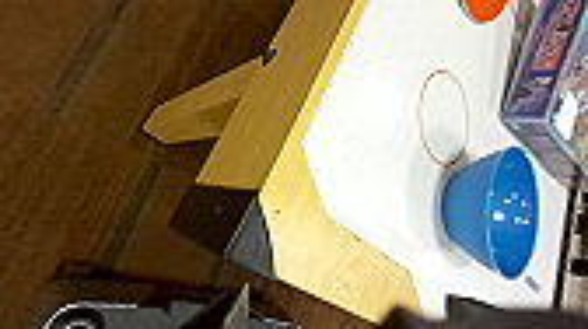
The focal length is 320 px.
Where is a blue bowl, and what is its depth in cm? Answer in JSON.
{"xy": [505, 197], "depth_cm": 44.6}
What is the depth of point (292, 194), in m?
0.25
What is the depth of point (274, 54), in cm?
33.8
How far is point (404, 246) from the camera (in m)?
0.37
